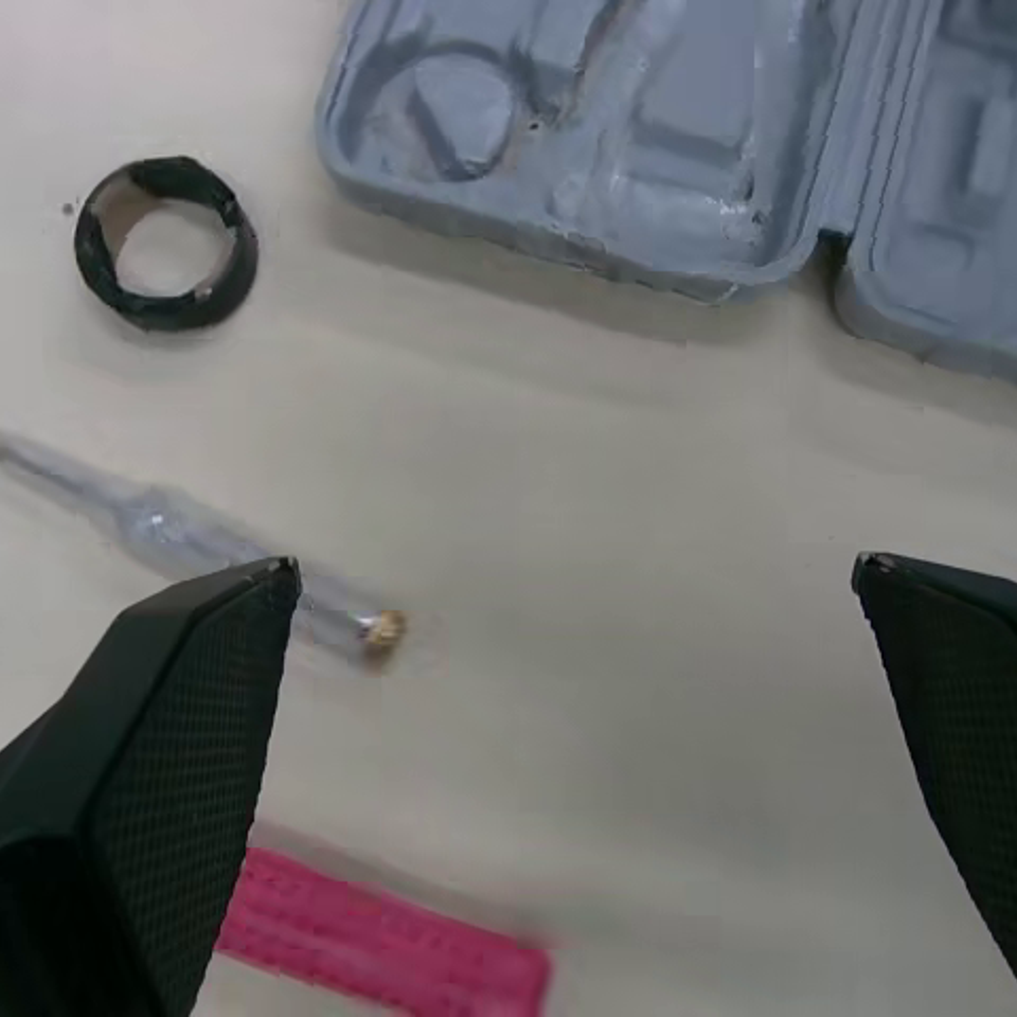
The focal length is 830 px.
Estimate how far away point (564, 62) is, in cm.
22.2
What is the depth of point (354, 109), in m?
0.218
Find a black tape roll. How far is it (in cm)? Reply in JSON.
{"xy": [143, 185], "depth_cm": 22.7}
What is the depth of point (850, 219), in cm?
20.4
